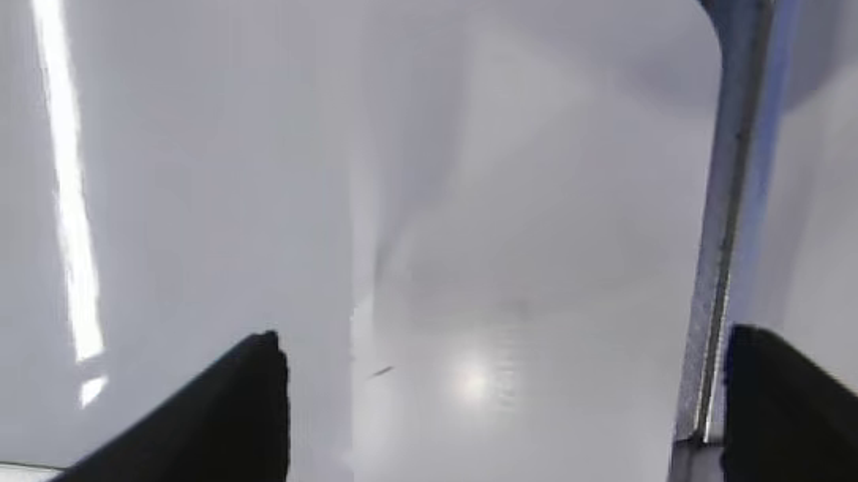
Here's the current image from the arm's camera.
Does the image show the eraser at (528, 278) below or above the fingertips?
Above.
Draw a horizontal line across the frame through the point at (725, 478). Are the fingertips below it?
No.
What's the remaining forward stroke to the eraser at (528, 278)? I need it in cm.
2.0 centimetres.
